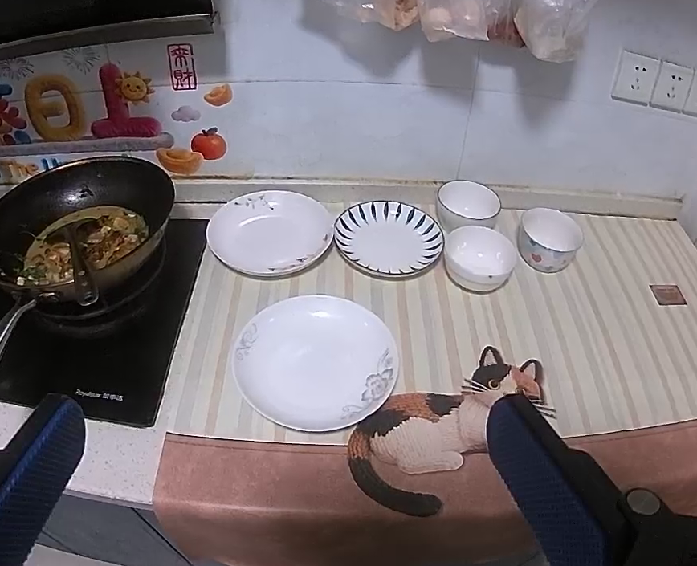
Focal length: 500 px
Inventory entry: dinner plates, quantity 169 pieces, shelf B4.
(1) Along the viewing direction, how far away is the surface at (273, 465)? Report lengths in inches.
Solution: 21 inches
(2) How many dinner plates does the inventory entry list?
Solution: The entry lists 169 pieces.
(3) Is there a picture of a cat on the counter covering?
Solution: Yes, a cat is pictured on the counter covering.
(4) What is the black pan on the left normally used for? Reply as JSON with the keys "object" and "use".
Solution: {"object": "black pan", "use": "cooking food"}
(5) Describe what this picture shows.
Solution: A kitchen counter with a striped covering holds several plates and bowls, next to a pan of food on a black cooktop, with gripper fingers at the lower edges.
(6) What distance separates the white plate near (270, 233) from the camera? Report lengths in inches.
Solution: 33 inches
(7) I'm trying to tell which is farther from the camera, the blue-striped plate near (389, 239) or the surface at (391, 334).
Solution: the blue-striped plate near (389, 239)
